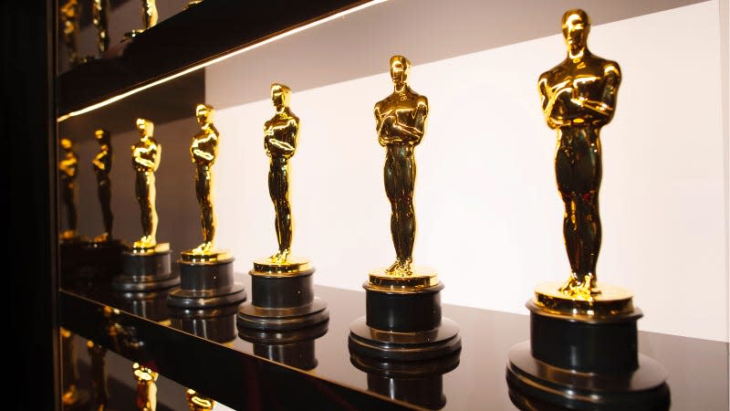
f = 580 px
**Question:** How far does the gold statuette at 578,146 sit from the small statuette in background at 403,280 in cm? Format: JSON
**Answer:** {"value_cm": 23.4}

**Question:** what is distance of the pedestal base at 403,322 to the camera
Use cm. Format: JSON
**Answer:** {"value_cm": 63.6}

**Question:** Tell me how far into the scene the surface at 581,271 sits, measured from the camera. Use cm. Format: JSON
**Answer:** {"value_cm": 54.7}

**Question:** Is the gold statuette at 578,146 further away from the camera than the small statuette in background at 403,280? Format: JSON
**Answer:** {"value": false}

